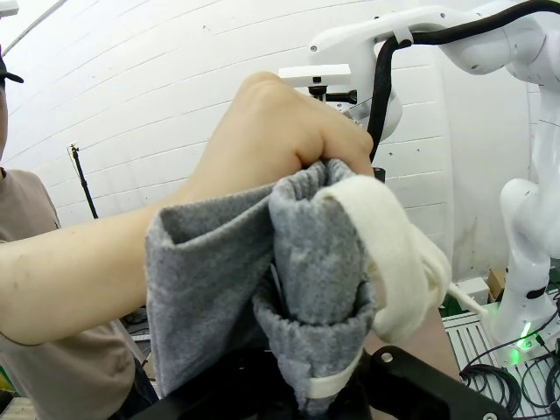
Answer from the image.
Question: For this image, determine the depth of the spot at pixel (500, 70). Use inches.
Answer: Approximately 51.1in.

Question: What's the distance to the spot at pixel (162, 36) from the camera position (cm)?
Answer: Approximately 156.2cm.

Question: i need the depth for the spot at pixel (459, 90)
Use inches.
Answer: Maybe 55.0in.

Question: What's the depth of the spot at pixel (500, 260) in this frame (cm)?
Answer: 166.1cm.

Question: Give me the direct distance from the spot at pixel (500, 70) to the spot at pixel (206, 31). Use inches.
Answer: I'd say 64.9in.

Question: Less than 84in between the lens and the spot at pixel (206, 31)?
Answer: yes

